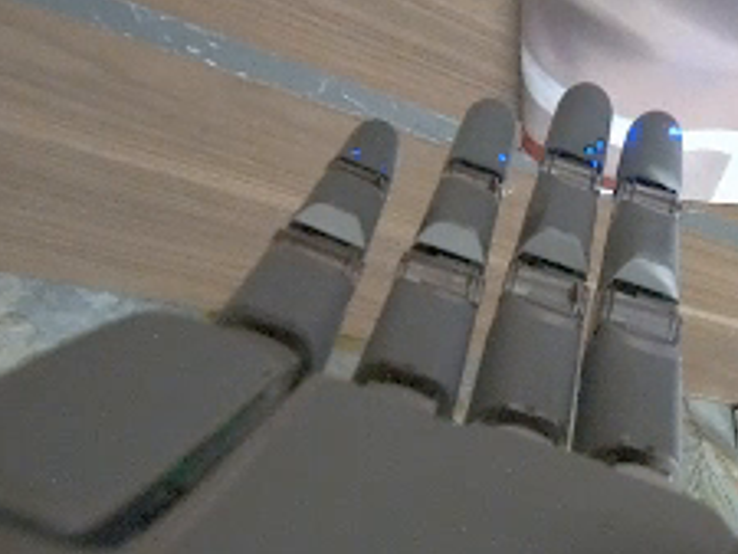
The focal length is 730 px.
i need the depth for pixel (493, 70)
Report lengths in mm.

Estimated at 261 mm.

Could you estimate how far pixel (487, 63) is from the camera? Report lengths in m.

0.258 m or so.

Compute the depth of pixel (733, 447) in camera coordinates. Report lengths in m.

Pixel (733, 447) sits about 0.624 m away.

